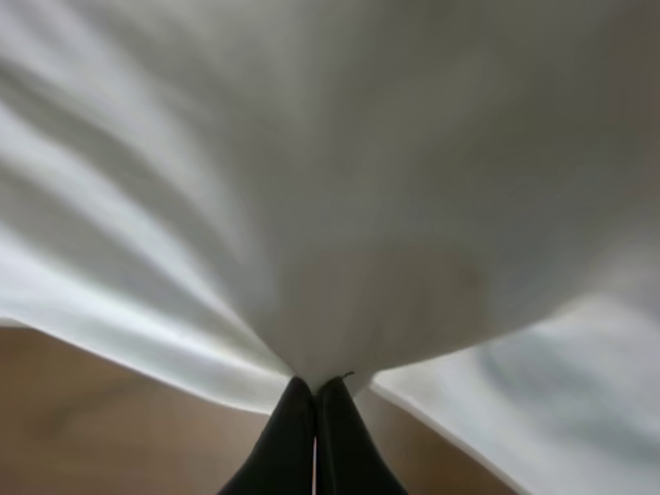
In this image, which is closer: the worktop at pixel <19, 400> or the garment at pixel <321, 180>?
The garment, by the look of it.

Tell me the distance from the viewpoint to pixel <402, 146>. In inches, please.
About 5.9 in from the camera.

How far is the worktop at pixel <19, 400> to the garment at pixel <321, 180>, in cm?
Around 17.6 cm, point to point.

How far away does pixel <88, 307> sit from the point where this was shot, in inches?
Looks like 7.0 in.

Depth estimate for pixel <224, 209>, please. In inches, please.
Looks like 6.3 in.

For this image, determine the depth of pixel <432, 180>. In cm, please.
15.4 cm or so.

